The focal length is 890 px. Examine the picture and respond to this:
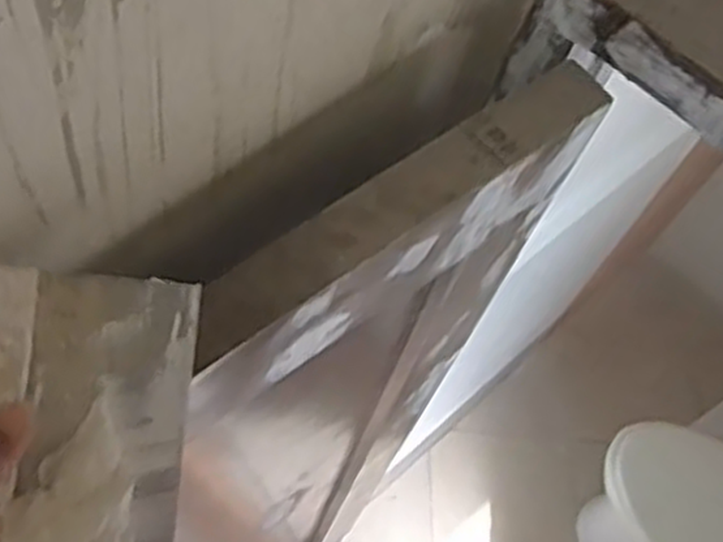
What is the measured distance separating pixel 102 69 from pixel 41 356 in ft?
0.457

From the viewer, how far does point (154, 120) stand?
47.2 centimetres

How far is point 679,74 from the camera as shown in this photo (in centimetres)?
61.9

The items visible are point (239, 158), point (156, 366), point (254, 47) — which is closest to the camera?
point (156, 366)

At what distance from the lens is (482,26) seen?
707mm

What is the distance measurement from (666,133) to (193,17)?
4.885 feet

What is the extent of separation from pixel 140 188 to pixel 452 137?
0.215 m

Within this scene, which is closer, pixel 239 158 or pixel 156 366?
pixel 156 366

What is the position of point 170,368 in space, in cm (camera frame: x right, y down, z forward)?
(-9.9, 5.0, 44.5)

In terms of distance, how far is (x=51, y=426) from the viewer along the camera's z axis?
0.412 m

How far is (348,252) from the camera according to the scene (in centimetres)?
54.4

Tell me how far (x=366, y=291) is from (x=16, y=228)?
0.780 ft

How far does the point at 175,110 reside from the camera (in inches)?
18.86

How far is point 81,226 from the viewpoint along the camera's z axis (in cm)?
48.7

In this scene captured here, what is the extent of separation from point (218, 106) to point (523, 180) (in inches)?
9.46

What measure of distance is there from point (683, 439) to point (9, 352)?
252.6cm

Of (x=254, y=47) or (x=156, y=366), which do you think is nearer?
(x=156, y=366)

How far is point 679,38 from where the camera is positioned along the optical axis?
605mm

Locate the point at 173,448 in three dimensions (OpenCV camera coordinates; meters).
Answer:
(-0.097, 0.091, 0.445)

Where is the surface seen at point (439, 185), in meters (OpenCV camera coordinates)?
(0.048, -0.055, 0.582)

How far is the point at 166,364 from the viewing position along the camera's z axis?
44.3 cm

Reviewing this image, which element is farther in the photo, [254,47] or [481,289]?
[481,289]

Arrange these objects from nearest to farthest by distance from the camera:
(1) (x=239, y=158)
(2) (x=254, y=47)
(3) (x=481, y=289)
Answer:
(2) (x=254, y=47) < (1) (x=239, y=158) < (3) (x=481, y=289)
